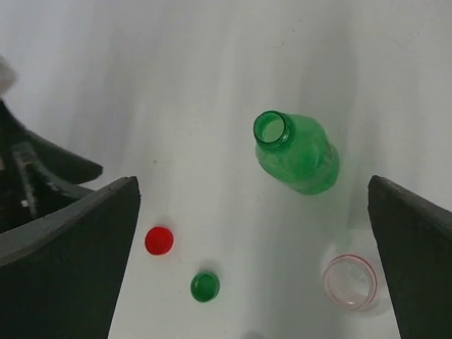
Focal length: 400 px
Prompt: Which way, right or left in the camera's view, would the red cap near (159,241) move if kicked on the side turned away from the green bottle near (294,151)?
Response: Right

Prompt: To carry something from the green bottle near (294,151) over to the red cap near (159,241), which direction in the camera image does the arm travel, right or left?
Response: Left

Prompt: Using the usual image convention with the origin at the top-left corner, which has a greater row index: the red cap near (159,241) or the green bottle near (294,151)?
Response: The red cap

